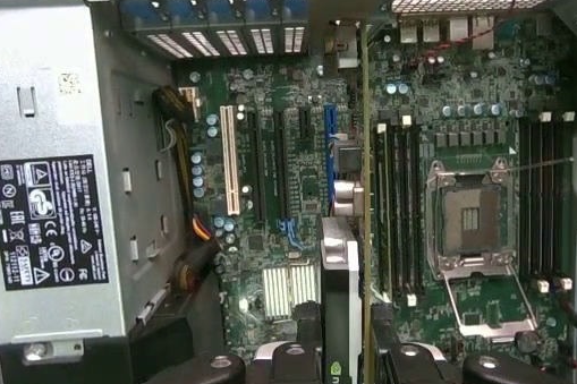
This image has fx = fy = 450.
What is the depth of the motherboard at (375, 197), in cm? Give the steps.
Actual span ≈ 31.6 cm
Opposite edges: (195, 207), (567, 188)
Apparent span = √((567 − 195)² + (207 − 188)²) = 372 px
Depth = focal length × actual span ÷ apparent span = 450 × 31.6 ÷ 372 = 38.2 cm
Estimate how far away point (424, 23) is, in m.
0.343
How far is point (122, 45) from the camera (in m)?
0.247
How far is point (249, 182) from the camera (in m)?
0.364
